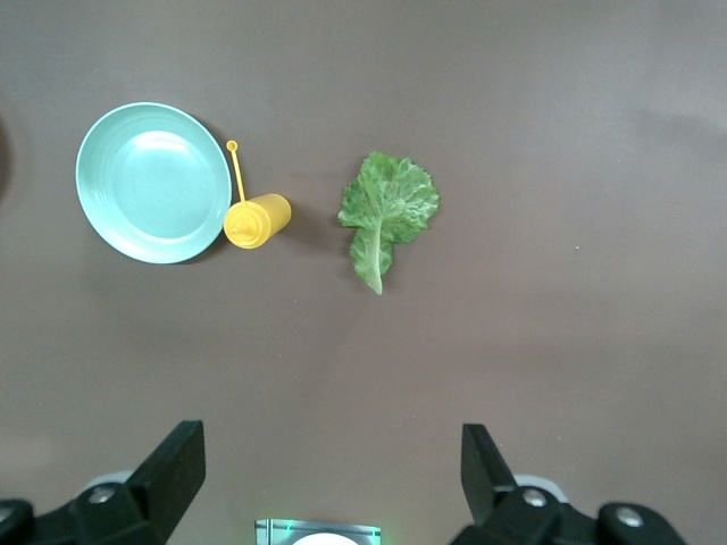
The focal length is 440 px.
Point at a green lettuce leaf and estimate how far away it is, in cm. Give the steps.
Position in the image: (390, 203)
Endpoints: (352, 256), (416, 165)
Size in pixels = sqrt((416 - 352)**2 + (256 - 165)**2) = 111 px
True size ~ 14.0 cm
Distance from the camera = focal length * true size / size in pixels = 440 * 14.0 / 111 = 55.5 cm
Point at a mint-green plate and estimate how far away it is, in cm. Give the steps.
Position in the image: (152, 175)
Endpoints: (153, 103), (153, 262)
Size in pixels = 262 - 103 = 159 px
True size ~ 19.8 cm
Distance from the camera = focal length * true size / size in pixels = 440 * 19.8 / 159 = 54.8 cm
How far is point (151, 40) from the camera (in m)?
0.533
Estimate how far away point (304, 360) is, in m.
0.623
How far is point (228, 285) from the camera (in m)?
0.601
